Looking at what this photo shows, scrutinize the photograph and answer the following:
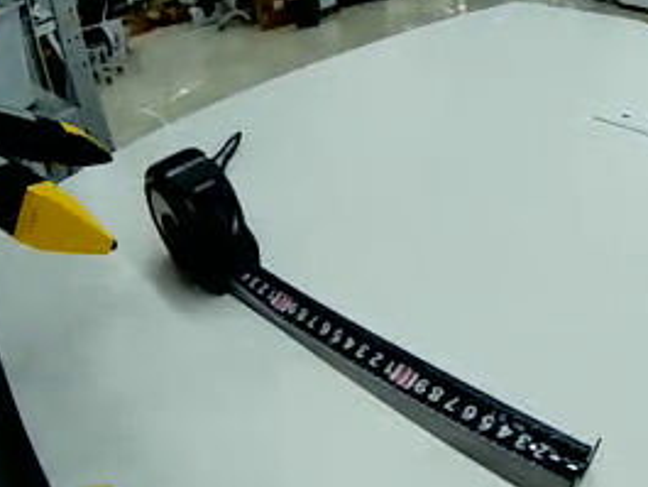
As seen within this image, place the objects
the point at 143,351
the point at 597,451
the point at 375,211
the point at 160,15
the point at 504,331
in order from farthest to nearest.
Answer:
1. the point at 160,15
2. the point at 375,211
3. the point at 143,351
4. the point at 504,331
5. the point at 597,451

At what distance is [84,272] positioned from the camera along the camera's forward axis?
0.403 metres

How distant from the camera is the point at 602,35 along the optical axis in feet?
2.564

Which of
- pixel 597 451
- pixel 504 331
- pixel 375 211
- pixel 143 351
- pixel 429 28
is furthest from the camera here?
pixel 429 28

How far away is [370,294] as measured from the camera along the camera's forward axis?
12.80 inches

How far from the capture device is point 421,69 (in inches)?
27.14

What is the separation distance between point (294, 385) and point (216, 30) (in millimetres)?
5505

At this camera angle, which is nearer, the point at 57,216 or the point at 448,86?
the point at 57,216

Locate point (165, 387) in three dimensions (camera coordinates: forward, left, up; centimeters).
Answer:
(28.7, 9.5, -8.4)

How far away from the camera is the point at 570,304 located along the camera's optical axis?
28.4 centimetres

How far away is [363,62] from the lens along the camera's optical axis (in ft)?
2.481

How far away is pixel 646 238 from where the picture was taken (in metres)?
0.320

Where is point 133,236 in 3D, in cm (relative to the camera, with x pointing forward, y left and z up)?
(43.6, 16.9, 0.7)

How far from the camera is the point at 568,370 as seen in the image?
0.246 meters

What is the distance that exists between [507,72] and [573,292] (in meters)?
0.451

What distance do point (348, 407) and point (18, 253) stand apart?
383mm

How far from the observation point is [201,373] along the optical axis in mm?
293

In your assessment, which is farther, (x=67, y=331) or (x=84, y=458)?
(x=67, y=331)

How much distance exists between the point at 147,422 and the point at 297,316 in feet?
0.358

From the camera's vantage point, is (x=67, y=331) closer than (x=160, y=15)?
Yes

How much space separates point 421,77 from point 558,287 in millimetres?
442

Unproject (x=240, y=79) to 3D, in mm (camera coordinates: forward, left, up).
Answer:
(3455, 600, 1133)

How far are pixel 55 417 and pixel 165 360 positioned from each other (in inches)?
3.27
